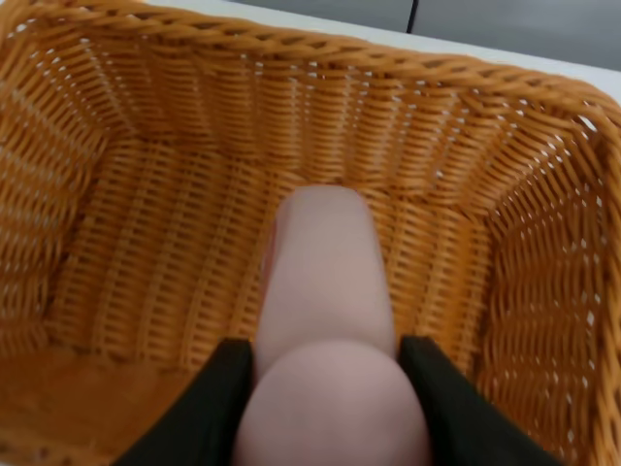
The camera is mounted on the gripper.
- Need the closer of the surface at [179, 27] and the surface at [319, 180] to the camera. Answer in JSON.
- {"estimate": "surface at [179, 27]"}
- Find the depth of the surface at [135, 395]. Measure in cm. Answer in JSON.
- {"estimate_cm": 27.1}
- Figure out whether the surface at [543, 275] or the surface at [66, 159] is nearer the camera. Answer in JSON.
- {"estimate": "surface at [543, 275]"}
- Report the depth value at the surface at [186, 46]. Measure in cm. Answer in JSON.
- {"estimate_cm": 26.3}
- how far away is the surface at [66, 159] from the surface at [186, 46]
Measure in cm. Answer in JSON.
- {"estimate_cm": 9.7}
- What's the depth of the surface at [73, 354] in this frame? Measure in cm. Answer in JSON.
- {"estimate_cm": 29.6}
